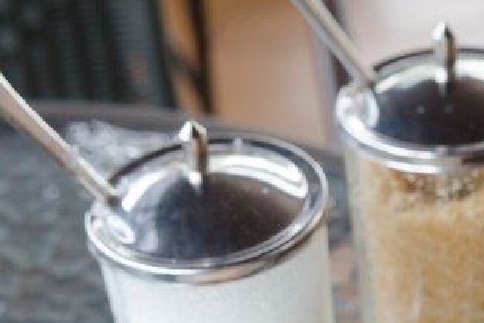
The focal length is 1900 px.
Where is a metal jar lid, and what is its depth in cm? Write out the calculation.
Position in the image: (209, 207)
Edge pixels: (88, 232), (327, 183)
Size in the image = √((327 − 88)² + (232 − 183)²) = 244 px
Real size ≈ 6.6 cm
Depth = focal length × real size / size in the image = 1900 × 6.6 / 244 = 51.4 cm
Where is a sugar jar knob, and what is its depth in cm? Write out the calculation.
Position in the image: (444, 54)
Edge pixels: (443, 20), (446, 85)
Size in the image = √((446 − 443)² + (85 − 20)²) = 65 px
Real size ≈ 1.9 cm
Depth = focal length × real size / size in the image = 1900 × 1.9 / 65 = 55.5 cm
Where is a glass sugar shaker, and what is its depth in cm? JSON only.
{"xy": [224, 308], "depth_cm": 51.8}
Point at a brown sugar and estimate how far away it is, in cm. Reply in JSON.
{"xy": [452, 258], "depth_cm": 56.6}
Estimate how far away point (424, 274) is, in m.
0.572
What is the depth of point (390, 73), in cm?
56.5
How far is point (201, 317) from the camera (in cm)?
51.9
